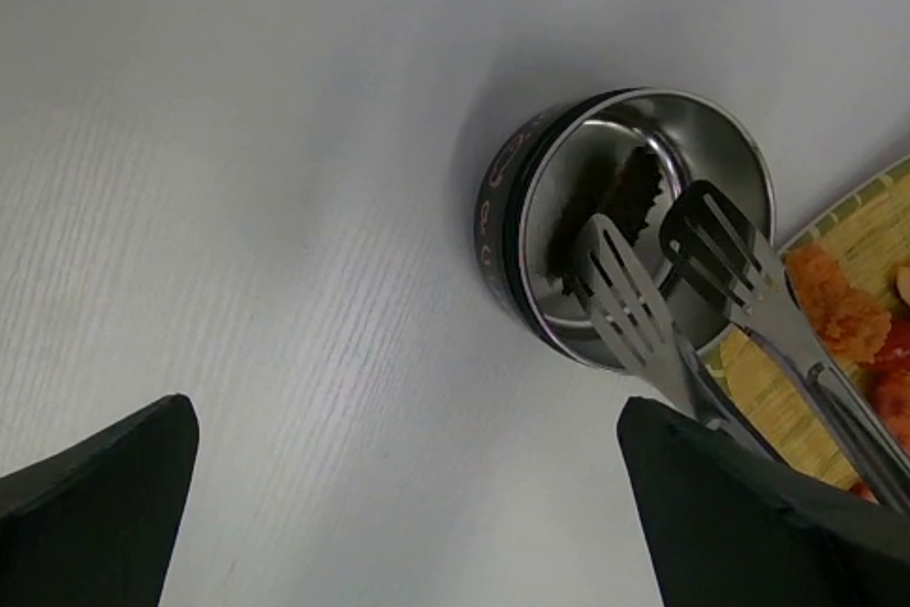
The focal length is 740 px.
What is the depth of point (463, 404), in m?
0.36
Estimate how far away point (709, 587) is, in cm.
10.7
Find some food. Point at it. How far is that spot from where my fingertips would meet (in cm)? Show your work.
Where the fingertips would meet: pixel (412, 413), depth ~ 14.9 cm
Food: pixel (852, 322), depth ~ 36.3 cm
Forward = object depth - fingertip depth = 36.3 - 14.9 = 21.4 cm
Right of the fingertips ~ 21.7 cm
Down from the fingertips ~ -1.7 cm
Straight-line distance = sqrt(forward**2 + right**2 + down**2) = sqrt(21.4**2 + 21.7**2 + (-1.7)**2) = 30.5 cm
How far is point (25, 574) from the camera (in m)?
0.08
